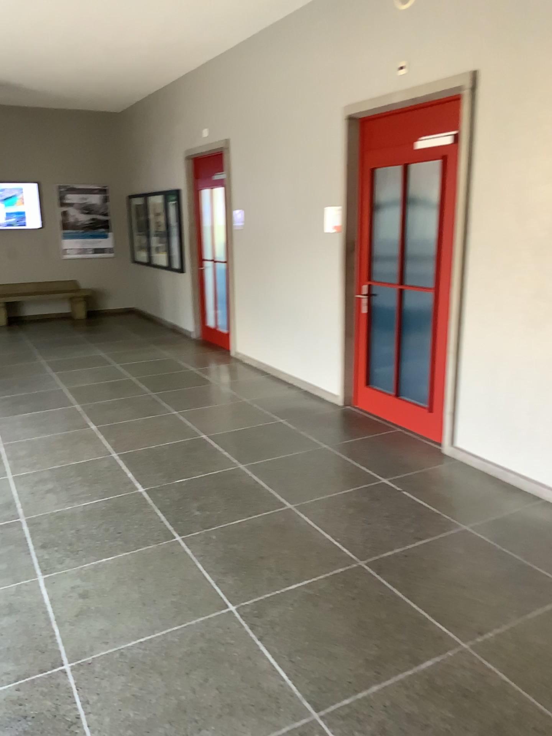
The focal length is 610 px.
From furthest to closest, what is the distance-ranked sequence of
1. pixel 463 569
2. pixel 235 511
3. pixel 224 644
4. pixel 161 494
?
pixel 161 494
pixel 235 511
pixel 463 569
pixel 224 644

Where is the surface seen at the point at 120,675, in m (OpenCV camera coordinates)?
(-0.57, 1.16, 2.24)

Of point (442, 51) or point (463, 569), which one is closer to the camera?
point (463, 569)

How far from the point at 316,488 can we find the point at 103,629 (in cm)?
160

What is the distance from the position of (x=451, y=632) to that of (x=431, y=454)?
188cm

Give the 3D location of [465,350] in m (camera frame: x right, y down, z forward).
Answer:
(1.26, -0.06, 4.02)

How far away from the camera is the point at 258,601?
266 cm

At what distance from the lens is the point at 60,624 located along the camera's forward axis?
2.53 meters

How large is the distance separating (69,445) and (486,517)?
2930 millimetres

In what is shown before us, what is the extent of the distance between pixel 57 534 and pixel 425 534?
1.94m

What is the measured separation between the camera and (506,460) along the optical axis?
3.80m

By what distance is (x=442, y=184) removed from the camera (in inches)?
162

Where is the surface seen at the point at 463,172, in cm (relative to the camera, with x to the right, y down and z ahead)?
(118, -118, 383)

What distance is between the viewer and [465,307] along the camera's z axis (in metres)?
3.98

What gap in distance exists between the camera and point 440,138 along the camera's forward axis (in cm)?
413

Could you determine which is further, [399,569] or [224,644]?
[399,569]

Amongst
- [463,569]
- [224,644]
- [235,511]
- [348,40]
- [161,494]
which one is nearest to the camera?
[224,644]

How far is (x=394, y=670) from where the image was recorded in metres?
2.24

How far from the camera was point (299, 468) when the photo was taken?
159 inches

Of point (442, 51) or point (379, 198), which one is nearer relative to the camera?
point (442, 51)

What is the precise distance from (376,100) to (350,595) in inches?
134

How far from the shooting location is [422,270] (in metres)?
4.51

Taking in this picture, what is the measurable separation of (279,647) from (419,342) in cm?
276
